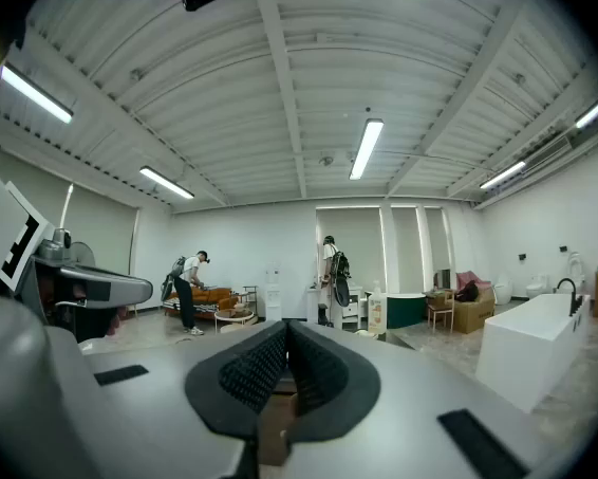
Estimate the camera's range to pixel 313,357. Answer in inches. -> 3.0 in
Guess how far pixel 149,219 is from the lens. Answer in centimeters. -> 321.8 cm
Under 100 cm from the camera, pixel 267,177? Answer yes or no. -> No
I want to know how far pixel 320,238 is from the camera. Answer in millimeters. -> 3707 mm
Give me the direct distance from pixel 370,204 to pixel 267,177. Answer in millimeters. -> 2522 mm
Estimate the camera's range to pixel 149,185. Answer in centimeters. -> 275.2 cm
